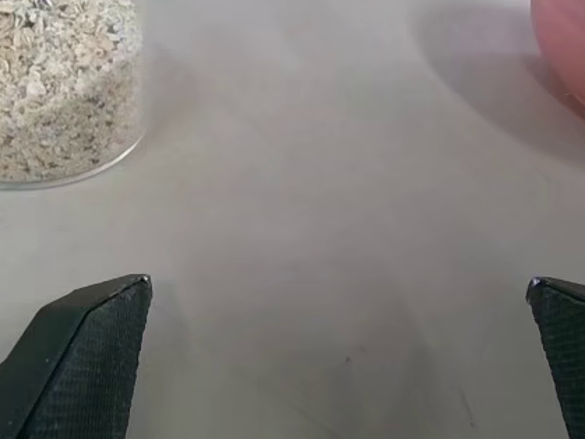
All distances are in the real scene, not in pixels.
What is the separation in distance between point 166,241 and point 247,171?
33mm

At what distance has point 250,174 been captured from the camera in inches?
5.77

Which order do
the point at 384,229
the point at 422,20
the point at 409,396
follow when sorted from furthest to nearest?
1. the point at 422,20
2. the point at 384,229
3. the point at 409,396

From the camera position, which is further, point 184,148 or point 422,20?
point 422,20

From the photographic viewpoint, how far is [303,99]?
0.18 m

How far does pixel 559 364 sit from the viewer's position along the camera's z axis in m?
0.09

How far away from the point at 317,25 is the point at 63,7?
0.11 m

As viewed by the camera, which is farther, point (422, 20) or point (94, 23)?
point (422, 20)

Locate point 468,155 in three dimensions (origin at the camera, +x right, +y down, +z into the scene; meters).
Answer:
(0.055, -0.020, 0.177)

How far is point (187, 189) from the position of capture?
138 millimetres

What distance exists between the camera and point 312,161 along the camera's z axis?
15.6 cm

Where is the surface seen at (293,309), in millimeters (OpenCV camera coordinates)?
(0, 19, 118)

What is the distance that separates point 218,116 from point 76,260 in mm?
63

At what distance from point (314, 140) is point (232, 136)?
0.02 m

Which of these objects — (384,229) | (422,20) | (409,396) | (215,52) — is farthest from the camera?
(422,20)

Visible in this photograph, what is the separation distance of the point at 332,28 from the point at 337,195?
90 millimetres

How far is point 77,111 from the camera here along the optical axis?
12.9cm

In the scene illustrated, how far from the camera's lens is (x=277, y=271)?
125mm

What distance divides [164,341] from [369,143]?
0.09 m

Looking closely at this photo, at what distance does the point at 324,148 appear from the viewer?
0.16 metres

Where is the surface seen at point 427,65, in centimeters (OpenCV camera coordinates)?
(5.0, -5.7, 21.0)

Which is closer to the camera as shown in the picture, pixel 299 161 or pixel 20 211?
pixel 20 211

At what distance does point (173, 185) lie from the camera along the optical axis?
13.9 centimetres
